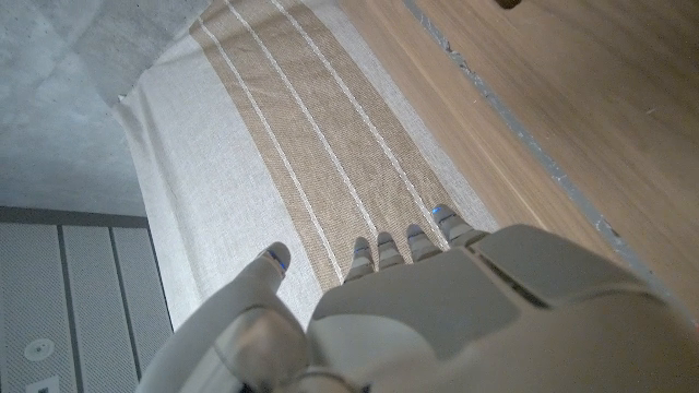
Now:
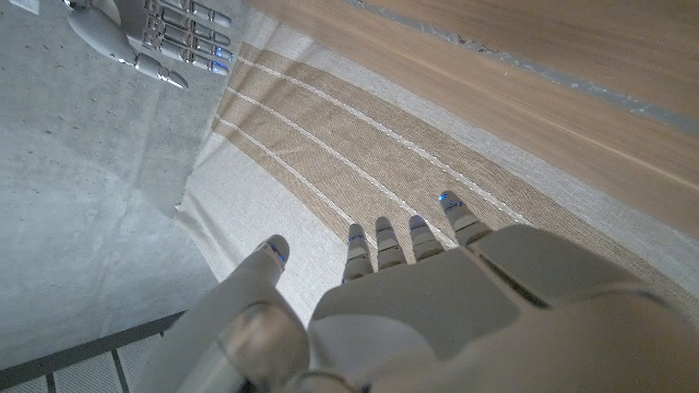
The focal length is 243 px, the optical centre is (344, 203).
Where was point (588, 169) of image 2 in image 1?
[510, 223]
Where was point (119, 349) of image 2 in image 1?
[1, 225]
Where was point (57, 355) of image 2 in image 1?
out of view
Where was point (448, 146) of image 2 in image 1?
[411, 156]
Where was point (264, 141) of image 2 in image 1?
[241, 70]
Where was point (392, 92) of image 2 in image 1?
[383, 81]
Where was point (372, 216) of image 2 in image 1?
[322, 191]
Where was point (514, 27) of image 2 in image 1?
[492, 52]
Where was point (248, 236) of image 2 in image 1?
[190, 160]
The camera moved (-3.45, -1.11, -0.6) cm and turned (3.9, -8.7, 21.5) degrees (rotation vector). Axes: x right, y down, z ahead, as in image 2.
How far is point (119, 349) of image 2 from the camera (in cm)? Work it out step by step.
Match in image 1: (1, 225)
Lens distortion: small, but non-square pixels can throw off triangulation
Estimated depth ≈ 120.0 cm
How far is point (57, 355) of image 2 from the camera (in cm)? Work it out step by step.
Match in image 1: out of view, so can't triangulate
Estimated depth ≈ 106.5 cm
